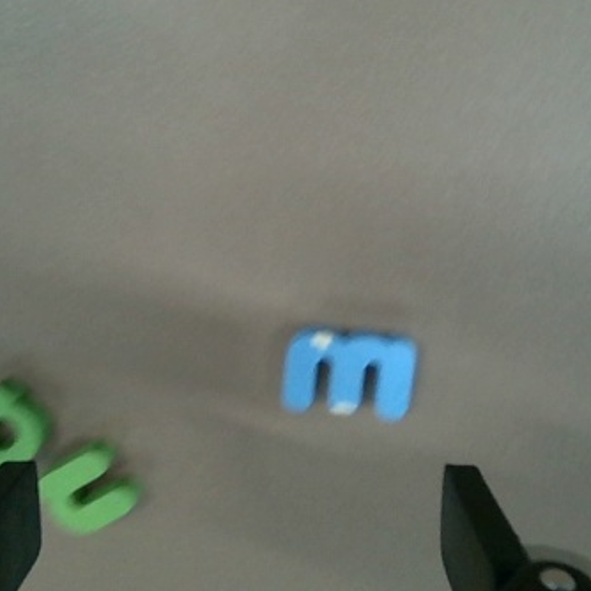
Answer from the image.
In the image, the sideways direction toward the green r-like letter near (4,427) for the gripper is left.
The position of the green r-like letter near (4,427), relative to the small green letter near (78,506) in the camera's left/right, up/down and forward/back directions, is 2.4 centimeters to the left, 2.3 centimeters up and 0.3 centimeters forward.
